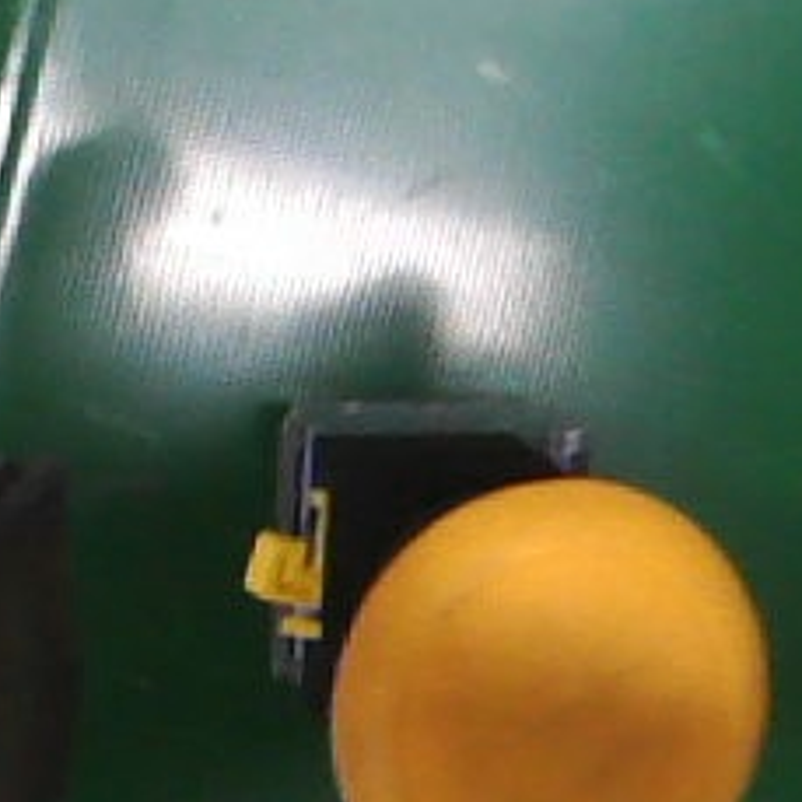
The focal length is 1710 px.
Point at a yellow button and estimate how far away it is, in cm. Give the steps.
Pixel: (555, 663)
Endpoints: (334, 705), (768, 705)
Apparent size = 768 − 334 = 434 px
Actual size ≈ 3.7 cm
Depth = focal length × actual size / apparent size = 1710 × 3.7 / 434 = 14.6 cm
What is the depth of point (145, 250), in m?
0.209
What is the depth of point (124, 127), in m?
0.208
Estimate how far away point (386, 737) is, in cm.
13.9
